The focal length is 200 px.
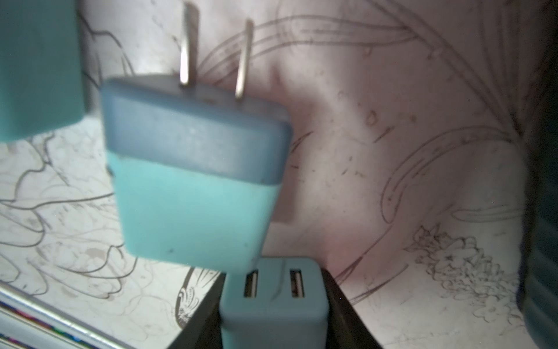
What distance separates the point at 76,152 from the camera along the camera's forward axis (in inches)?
2.68

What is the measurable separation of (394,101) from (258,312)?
3.13 inches

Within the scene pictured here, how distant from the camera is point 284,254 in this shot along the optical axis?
0.09 m

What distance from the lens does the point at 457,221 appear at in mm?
83

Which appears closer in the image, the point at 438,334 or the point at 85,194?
the point at 85,194

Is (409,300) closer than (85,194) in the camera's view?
No

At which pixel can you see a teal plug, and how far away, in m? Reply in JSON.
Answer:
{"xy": [272, 302], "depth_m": 0.070}

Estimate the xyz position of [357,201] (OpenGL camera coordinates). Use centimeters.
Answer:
(3.3, -1.1, -7.8)

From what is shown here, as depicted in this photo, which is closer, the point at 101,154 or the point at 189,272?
the point at 101,154

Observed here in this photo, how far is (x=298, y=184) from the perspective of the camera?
75mm

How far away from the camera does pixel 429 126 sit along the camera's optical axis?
0.218 feet

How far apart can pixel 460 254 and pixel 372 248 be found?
0.04 metres

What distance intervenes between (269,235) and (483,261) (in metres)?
0.10

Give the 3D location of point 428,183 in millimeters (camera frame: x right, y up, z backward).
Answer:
(59, -4, -75)

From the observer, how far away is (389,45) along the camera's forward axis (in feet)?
0.19

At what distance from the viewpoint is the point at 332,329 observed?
0.06 metres

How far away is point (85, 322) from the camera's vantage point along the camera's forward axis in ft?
0.36
